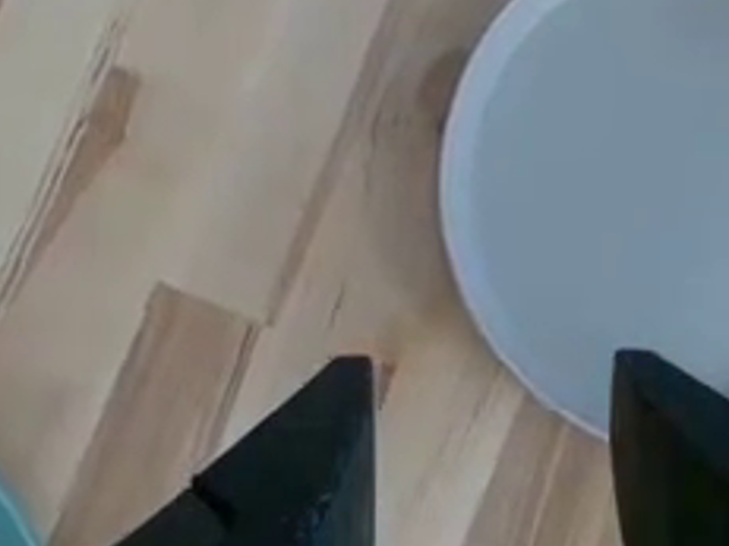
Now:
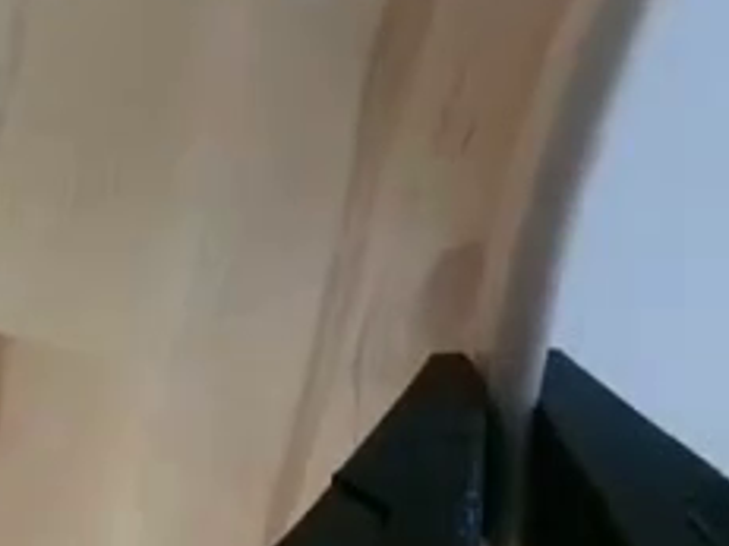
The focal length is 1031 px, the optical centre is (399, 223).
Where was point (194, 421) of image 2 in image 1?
[257, 153]
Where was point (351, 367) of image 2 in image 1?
[369, 127]
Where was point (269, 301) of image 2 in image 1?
[322, 76]
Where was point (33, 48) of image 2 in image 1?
out of view
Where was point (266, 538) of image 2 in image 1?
[293, 243]
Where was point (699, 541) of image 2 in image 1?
on the gripper
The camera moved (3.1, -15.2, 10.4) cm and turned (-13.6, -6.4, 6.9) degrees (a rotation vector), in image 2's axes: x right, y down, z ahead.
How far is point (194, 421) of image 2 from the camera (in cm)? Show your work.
Match in image 1: (257, 153)
Lens distortion: small
Corrected for the turn = (257, 153) rotated by (13.6, 6.4, -6.9) degrees = (347, -88)
Parallax in y = -88 - 421 = -509 px
Pixels from centre = -88 - 223 = -311 px
Depth = (focal length · move down - pixels from centre · move ahead) / parallax = (1031 · (-15.2) - (-311) · 10.4) / (-509) = (-15671.2 - (-3234.4)) / (-509) = -12436.8 / (-509) = 24.4 cm
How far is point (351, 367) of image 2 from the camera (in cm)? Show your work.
Match in image 1: (369, 127)
Lens distortion: small
Corrected for the turn = (369, 127) rotated by (13.6, 6.4, -6.9) degrees = (459, -133)
Parallax in y = -133 - 367 = -500 px
Pixels from centre = -133 - 223 = -356 px
Depth = (focal length · move down - pixels from centre · move ahead) / parallax = (1031 · (-15.2) - (-356) · 10.4) / (-500) = (-15671.2 - (-3702.4)) / (-500) = -11968.8 / (-500) = 23.9 cm
